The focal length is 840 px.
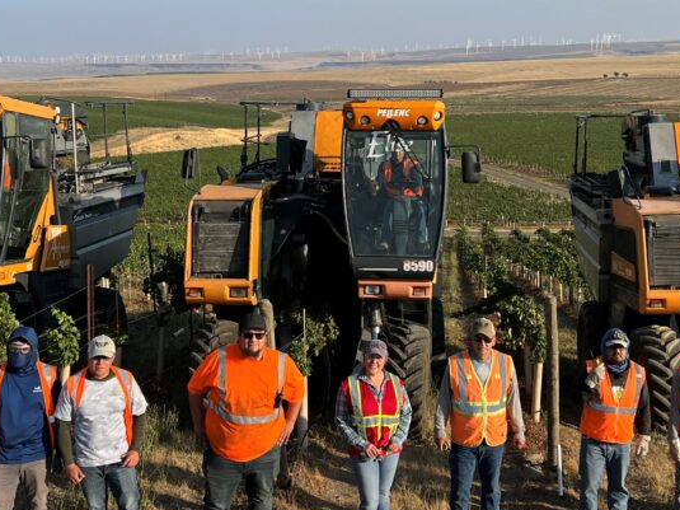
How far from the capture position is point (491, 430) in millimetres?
6234

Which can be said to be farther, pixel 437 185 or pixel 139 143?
pixel 139 143

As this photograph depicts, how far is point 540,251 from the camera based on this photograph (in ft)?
56.7

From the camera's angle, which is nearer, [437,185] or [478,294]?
[437,185]

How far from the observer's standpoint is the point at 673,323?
9.24 metres

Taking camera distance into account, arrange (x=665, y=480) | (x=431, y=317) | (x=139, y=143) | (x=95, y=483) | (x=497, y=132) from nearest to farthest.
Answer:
(x=95, y=483) → (x=665, y=480) → (x=431, y=317) → (x=139, y=143) → (x=497, y=132)

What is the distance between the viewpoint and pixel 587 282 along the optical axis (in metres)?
13.1

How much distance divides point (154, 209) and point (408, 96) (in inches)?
888

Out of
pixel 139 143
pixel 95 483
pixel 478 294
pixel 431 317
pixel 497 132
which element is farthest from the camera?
pixel 497 132

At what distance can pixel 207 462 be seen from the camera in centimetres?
612

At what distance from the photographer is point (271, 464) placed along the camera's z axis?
20.1 feet

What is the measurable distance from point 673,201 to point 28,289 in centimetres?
797

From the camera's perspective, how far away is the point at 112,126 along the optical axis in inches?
2731

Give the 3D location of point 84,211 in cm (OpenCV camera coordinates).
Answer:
(-372, -64, 1216)

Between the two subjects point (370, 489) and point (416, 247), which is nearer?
point (370, 489)

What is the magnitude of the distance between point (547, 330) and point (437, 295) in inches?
108

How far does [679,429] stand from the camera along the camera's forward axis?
661 cm

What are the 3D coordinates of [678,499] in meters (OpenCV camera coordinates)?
(2.62, 1.88, 6.68)

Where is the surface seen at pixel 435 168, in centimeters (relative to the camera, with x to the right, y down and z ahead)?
(106, -97, 924)

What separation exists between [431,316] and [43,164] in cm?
517

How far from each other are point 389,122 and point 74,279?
18.2ft

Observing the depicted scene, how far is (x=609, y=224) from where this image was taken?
10.5m

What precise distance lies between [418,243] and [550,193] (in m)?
29.7
